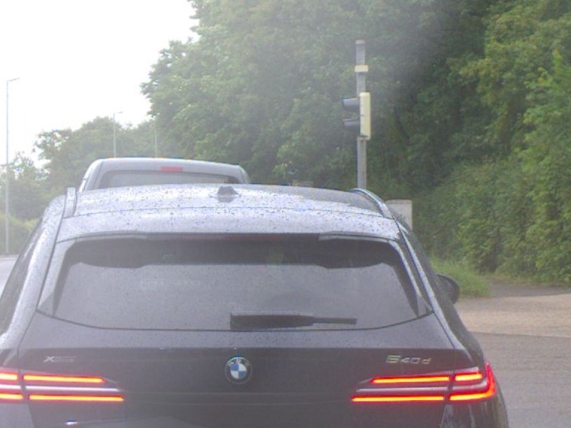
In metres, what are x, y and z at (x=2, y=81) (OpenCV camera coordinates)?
(-0.84, -0.39, 7.65)

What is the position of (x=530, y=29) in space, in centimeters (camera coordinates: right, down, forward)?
(450, -337, 4768)

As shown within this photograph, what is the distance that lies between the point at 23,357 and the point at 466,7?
149ft

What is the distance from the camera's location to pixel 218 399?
754 centimetres

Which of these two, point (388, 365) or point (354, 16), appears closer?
point (388, 365)

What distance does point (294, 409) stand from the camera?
24.8 ft

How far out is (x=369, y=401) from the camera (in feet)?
24.8

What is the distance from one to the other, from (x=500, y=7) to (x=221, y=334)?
49.5 meters

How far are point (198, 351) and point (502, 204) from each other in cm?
4294

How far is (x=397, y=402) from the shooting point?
7537 mm

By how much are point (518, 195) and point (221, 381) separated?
41.3m

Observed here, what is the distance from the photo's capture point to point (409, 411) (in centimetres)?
760

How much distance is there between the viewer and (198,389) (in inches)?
298

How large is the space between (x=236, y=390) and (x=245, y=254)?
0.42 meters

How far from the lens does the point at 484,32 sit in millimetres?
53516

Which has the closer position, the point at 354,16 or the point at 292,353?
the point at 292,353

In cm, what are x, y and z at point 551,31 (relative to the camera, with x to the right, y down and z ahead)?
(501, -343, 4881)

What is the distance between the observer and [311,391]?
7.54 meters

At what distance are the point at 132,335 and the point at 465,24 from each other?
4954 centimetres

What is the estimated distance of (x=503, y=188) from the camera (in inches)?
1949
